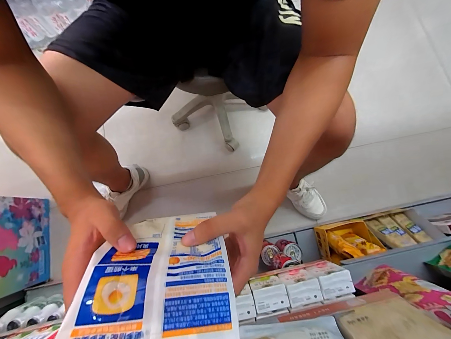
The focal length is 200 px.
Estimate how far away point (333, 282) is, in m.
0.41
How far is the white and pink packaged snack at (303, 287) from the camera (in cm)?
42.9
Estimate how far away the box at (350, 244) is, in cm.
61.3
